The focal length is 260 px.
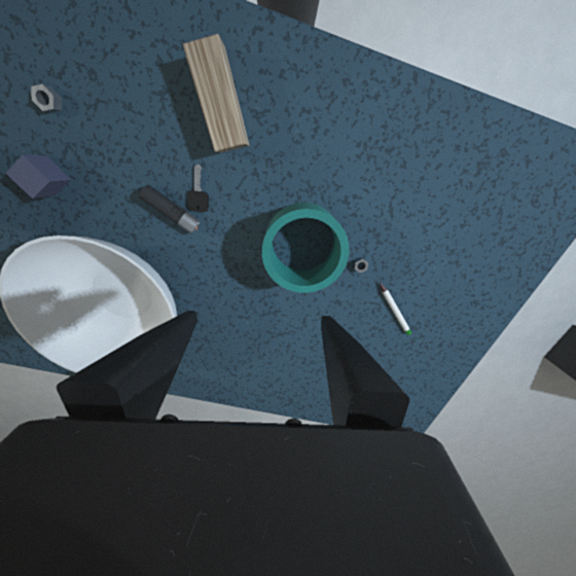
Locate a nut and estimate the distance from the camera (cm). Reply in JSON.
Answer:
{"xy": [360, 268], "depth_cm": 32.8}

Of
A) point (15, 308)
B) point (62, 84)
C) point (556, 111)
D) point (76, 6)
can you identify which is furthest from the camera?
point (556, 111)

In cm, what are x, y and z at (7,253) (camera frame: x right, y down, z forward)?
(-35.1, -4.3, 32.1)

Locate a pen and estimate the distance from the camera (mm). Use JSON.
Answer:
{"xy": [395, 310], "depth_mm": 352}

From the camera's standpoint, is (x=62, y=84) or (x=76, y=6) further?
(x=62, y=84)

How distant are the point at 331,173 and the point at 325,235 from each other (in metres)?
0.069

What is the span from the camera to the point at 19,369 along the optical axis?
1.528m

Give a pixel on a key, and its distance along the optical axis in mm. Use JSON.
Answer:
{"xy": [198, 193], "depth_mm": 289}

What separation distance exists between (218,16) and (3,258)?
37.3 cm

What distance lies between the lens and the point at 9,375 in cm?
154.8

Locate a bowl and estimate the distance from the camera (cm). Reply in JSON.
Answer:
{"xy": [81, 297], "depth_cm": 33.9}

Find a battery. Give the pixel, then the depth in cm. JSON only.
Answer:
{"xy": [169, 209], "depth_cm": 28.2}

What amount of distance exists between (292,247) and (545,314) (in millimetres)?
1757

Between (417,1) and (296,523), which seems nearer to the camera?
(296,523)

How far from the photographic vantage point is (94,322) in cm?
35.0

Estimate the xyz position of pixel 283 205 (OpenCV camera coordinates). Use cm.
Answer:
(-0.5, -9.6, 29.8)

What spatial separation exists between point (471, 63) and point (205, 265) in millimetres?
1244

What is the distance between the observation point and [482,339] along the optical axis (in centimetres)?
38.4

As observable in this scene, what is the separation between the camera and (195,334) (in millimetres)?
376

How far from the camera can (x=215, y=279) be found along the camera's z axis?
0.338m

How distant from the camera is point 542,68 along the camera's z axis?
3.052ft

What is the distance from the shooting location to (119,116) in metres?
0.260

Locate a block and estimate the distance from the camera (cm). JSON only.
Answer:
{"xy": [216, 93], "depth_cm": 22.8}
